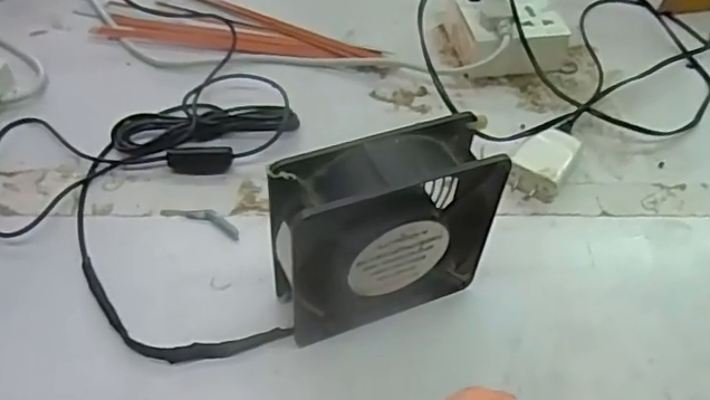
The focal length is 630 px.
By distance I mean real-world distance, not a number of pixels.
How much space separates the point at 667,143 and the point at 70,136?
1.527 ft

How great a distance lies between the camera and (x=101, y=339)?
365 mm

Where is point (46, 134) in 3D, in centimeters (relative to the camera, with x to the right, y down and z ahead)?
(-23.3, -4.9, 47.4)

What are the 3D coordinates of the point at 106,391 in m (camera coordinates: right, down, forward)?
(-0.136, 0.105, 0.345)

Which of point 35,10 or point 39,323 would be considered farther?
point 35,10

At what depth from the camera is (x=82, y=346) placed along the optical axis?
0.363m

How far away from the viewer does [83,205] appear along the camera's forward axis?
1.415 ft

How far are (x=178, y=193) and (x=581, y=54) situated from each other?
15.00 inches

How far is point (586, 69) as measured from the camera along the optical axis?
0.564m

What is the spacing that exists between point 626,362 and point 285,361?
20.3 centimetres

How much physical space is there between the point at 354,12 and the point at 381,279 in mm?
350

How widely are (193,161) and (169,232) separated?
0.203 ft

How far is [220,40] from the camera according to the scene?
22.21 inches

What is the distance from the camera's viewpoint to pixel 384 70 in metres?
0.543

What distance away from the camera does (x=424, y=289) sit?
38.3 cm

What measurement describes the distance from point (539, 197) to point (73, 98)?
1.215 ft

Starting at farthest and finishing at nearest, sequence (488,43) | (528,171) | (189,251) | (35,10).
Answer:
1. (35,10)
2. (488,43)
3. (528,171)
4. (189,251)

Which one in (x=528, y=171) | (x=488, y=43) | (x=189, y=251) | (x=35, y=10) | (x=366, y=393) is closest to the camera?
(x=366, y=393)

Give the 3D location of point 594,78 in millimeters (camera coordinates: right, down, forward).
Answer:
(211, -107, 553)

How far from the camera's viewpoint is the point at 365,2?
62.5 cm

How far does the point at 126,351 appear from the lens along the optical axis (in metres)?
0.361

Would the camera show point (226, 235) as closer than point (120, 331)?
No

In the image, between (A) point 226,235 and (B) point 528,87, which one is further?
(B) point 528,87
